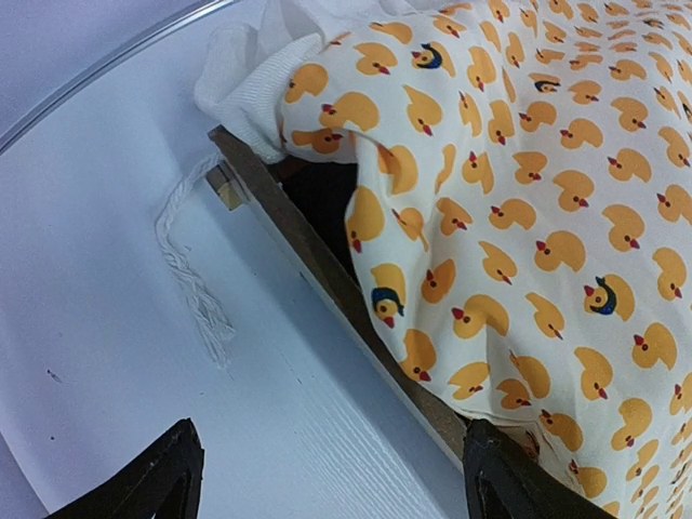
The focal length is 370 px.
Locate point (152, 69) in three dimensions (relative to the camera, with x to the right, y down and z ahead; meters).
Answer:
(-0.148, -0.149, 0.248)

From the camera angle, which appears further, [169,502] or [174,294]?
[174,294]

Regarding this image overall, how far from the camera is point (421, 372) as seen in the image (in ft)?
0.335

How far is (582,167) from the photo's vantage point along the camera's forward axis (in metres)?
0.106

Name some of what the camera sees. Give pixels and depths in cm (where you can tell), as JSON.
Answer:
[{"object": "cushion", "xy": [519, 217], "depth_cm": 11.2}, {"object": "white tie string", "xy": [196, 281]}]

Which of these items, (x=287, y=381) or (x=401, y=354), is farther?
(x=287, y=381)

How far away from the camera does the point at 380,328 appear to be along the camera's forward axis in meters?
0.105

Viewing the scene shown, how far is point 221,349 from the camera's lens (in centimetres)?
22.2

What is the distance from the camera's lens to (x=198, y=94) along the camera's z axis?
12.2cm

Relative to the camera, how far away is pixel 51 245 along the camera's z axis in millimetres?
221

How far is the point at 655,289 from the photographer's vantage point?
3.23 inches

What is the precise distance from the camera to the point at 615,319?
0.086m

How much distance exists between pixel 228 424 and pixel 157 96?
244 millimetres

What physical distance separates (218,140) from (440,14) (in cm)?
10.2

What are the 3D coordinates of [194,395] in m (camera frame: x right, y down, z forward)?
(-0.092, 0.092, 0.216)

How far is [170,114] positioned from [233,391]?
0.203 m

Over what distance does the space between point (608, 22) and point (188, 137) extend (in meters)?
0.286
